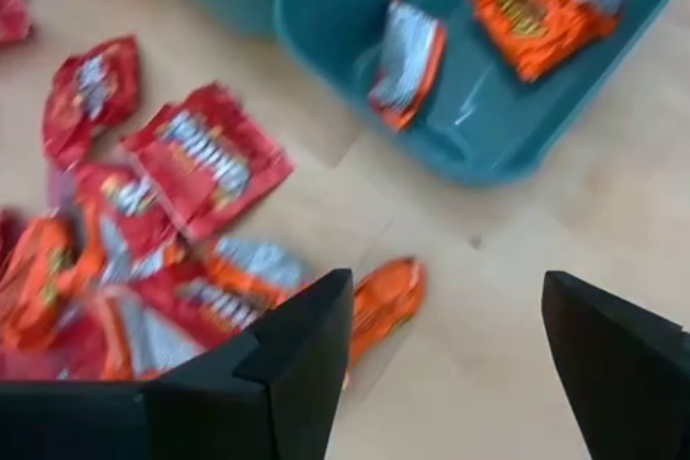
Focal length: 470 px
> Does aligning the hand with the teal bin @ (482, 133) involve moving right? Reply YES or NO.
YES
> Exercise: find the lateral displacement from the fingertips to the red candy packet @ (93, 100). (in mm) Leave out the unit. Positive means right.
-200
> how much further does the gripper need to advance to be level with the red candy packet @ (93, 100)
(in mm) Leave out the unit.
189
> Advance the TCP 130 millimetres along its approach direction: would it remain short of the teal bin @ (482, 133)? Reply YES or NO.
YES
